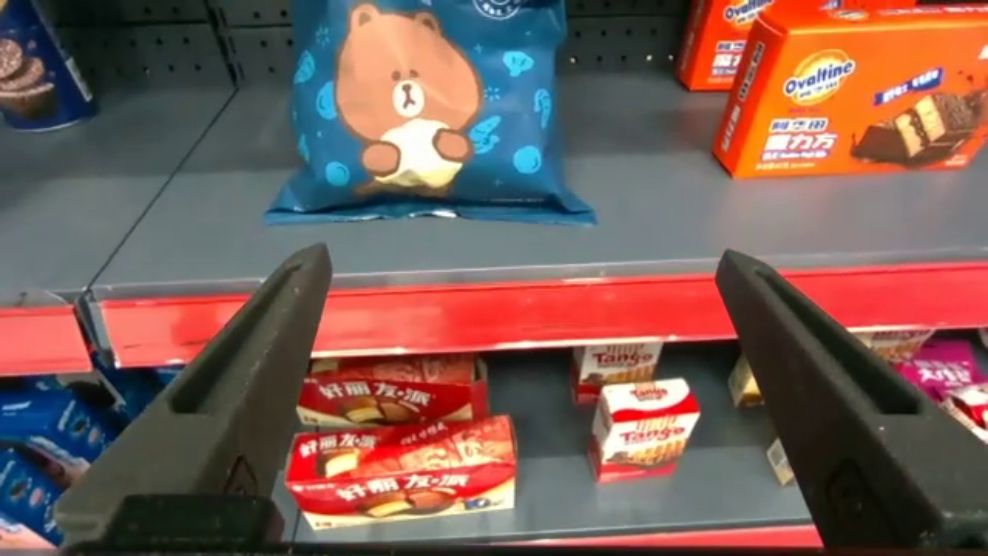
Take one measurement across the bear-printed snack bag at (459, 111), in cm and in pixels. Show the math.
Actual size ~ 14.6 cm
Edge pixels: (290, 111), (556, 111)
Size in pixels = 556 - 290 = 266 px
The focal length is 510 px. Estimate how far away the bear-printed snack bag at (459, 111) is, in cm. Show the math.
Depth = focal length * actual size / size in pixels = 510 * 14.6 / 266 = 28.0 cm
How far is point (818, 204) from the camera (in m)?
0.312
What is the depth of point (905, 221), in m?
0.297
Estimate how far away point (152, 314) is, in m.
0.268
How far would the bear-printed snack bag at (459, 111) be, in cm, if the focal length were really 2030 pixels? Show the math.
Depth = focal length * actual size / size in pixels = 2030 * 14.6 / 266 = 111.4 cm
